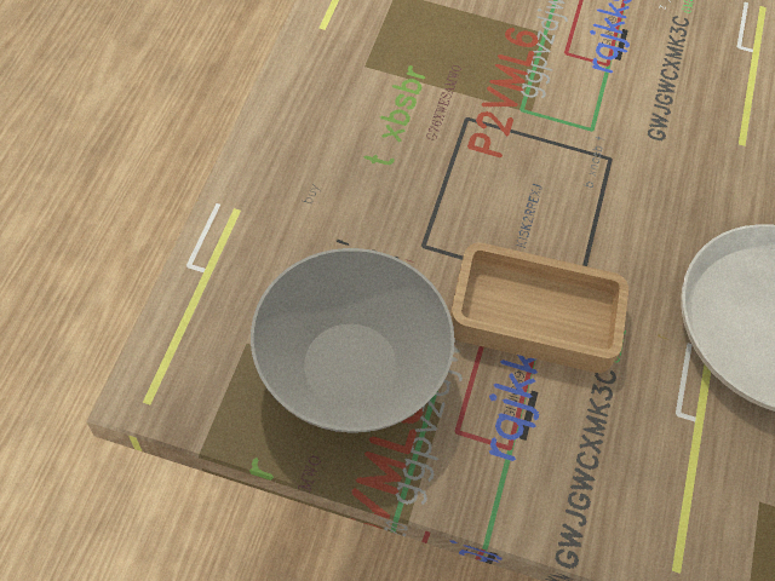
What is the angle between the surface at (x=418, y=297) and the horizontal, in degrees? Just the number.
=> 61
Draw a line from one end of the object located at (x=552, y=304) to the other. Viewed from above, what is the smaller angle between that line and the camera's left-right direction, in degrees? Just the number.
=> 13
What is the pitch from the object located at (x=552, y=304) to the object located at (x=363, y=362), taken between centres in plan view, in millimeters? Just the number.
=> 134
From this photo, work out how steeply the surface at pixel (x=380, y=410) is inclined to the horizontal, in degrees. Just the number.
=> 47
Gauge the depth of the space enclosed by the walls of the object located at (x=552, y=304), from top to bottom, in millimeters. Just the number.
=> 17
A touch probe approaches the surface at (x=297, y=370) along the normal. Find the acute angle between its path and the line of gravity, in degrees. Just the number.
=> 44
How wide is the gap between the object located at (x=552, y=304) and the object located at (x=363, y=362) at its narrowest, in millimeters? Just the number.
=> 18
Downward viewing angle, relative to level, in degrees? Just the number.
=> 60
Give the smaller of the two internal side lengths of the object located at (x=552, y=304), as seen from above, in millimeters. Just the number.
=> 54
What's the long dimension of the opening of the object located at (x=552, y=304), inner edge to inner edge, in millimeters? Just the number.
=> 102
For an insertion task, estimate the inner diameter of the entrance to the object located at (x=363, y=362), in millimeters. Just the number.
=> 122
